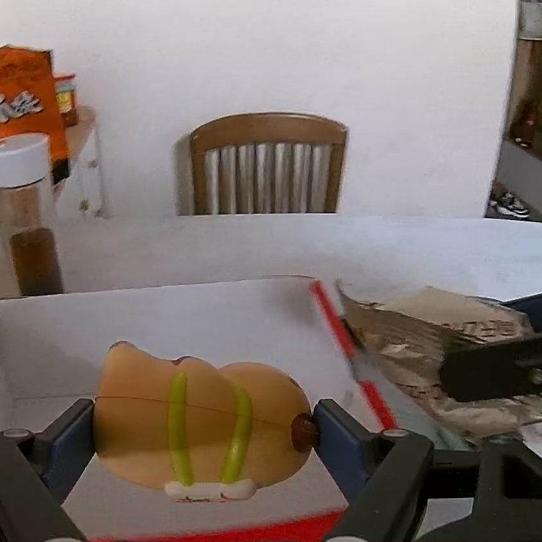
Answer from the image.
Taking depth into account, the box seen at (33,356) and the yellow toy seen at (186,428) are 305 mm apart.
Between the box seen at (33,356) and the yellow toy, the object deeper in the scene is the box.
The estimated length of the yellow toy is 65 mm.
